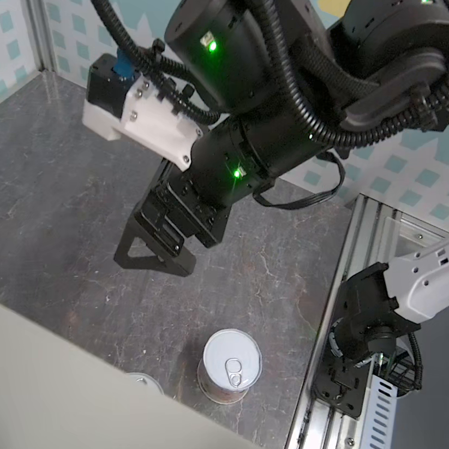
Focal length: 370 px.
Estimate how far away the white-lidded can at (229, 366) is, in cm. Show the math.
Actual size ≈ 7.2 cm
Edges: (204, 346), (251, 384)
Apparent size = √((251 - 204)² + (384 - 346)²) = 60 px
Depth = focal length × actual size / apparent size = 370 × 7.2 / 60 = 44.4 cm
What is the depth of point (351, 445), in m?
0.480
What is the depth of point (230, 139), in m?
0.264
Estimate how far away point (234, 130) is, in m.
0.261
